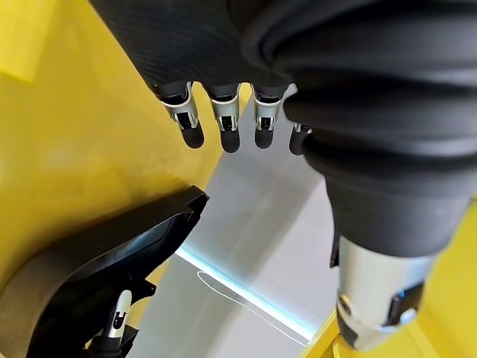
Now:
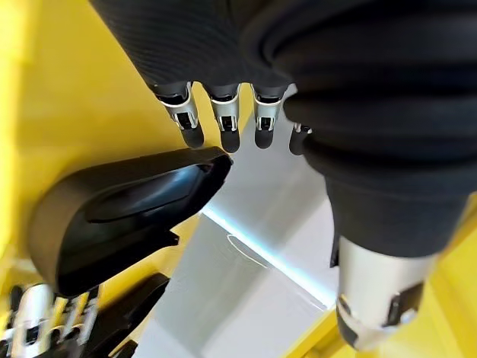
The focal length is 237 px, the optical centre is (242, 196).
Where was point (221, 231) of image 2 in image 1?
[190, 269]
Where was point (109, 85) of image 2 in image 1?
[94, 142]
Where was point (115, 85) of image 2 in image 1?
[100, 141]
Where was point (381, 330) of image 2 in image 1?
on the gripper
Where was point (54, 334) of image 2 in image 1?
out of view
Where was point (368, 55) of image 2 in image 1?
on the gripper
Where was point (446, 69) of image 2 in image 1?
on the gripper
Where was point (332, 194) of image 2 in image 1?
on the gripper
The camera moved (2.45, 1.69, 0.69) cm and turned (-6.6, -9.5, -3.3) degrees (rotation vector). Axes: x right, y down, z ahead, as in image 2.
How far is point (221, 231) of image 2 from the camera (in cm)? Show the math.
In image 1: (190, 269)
Lens distortion: small
Corrected for the turn = (190, 269) rotated by (6.6, 9.5, 3.3) degrees = (228, 237)
Parallax in x = 228 - 221 = 7 px, too small to triangulate
Estimated depth: about 78.9 cm
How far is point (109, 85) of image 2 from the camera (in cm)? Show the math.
In image 1: (94, 142)
Lens distortion: small
Corrected for the turn = (94, 142) rotated by (6.6, 9.5, 3.3) degrees = (144, 111)
Parallax in x = 144 - 109 = 35 px
Pixels from centre = 144 - 242 = -98 px
Depth = (focal length * move right - pixels from centre * move ahead) / parallax = (237 * 2.45 - (-98) * 0.69) / 35 = (580.65 - (-67.62)) / 35 = 648.27 / 35 = 18.5 cm
